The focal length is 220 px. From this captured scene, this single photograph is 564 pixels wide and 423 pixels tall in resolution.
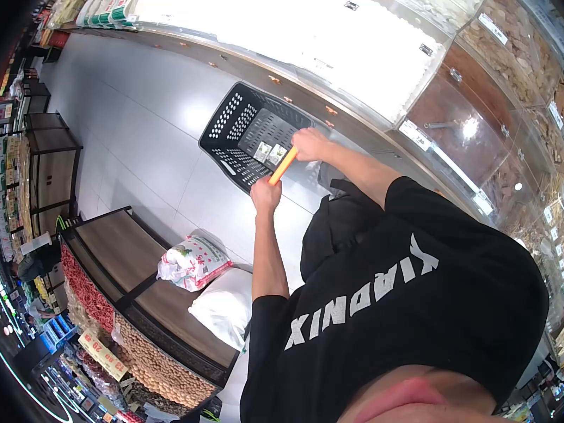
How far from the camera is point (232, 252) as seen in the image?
165.4cm

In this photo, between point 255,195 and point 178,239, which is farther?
point 178,239

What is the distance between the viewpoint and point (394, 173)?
1.153 feet

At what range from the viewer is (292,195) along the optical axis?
142.5 cm

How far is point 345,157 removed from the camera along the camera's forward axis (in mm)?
446

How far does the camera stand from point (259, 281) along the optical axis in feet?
1.482

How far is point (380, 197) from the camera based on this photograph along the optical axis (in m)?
0.370

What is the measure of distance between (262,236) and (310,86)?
51.0cm

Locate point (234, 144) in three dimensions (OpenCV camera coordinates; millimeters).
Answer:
(-305, -419, 1309)

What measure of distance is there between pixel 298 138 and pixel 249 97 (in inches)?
28.71

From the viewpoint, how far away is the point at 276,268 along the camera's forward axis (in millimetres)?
480

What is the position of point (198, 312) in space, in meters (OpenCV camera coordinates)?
(-0.570, 0.676, 1.272)

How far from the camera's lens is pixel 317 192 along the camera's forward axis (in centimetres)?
143.2

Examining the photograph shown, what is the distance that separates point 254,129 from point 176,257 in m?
1.035

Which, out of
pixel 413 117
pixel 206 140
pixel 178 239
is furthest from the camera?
pixel 178 239

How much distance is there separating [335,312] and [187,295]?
143.0 centimetres

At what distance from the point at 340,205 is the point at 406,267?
310 mm

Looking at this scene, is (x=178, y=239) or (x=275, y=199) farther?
(x=178, y=239)

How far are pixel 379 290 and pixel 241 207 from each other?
1.409m

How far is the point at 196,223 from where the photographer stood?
1.708 metres

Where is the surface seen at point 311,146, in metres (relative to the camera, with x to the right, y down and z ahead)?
(0.073, -0.164, 0.529)

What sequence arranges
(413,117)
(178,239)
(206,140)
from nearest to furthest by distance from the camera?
(413,117) → (206,140) → (178,239)

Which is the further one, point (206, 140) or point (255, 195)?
point (206, 140)
